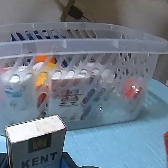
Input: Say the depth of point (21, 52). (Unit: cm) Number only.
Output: 20.1
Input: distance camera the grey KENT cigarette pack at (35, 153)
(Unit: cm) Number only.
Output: 11.8
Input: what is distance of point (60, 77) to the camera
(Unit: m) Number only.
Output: 0.244
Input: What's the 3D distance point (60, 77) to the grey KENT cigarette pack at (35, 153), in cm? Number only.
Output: 13.5
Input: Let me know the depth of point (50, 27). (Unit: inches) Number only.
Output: 15.0
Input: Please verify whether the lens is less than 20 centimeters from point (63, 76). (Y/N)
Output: N
